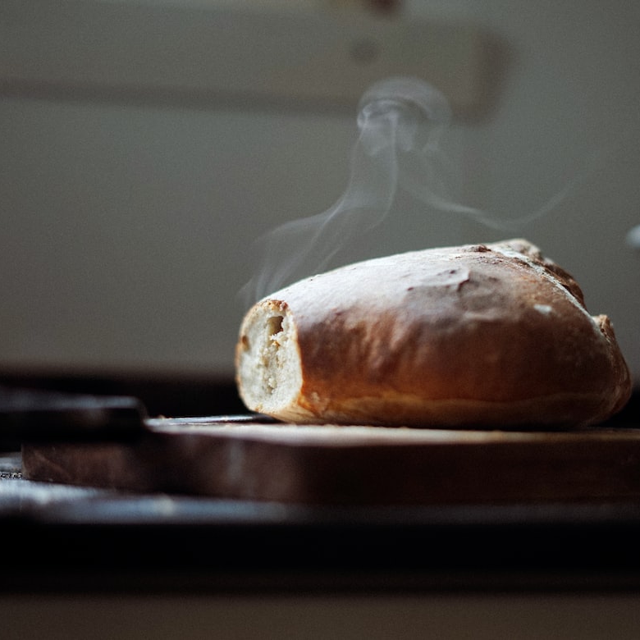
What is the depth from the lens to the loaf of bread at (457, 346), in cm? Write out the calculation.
Edge pixels: (235, 344), (618, 344)
True size across the view: about 26.0 cm
Size in pixels = 618 - 235 = 383 px
Focal length: about 940 px
Distance = focal length * true size / size in pixels = 940 * 26.0 / 383 = 63.8 cm
